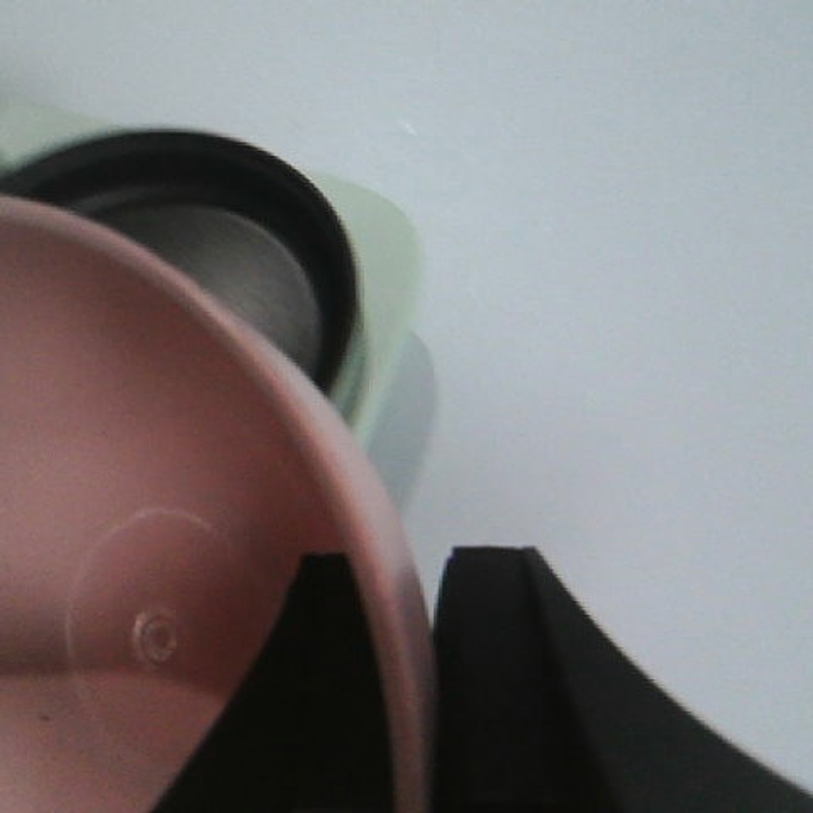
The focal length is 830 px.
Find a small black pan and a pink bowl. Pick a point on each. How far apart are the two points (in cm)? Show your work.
Small black pan: at (224, 210), depth ≈ 32.3 cm
Pink bowl: at (107, 475), depth ≈ 14.8 cm
Gap in the image plane ≈ 8.5 cm
Depth gap = 32.3 - 14.8 = 17.5 cm
Total distance = √(gap in the image plane² + depth gap²) = √(8.5² + 17.5²) = 19.5 cm
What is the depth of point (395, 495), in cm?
33.8
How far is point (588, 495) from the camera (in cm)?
33.7
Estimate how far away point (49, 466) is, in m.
0.147
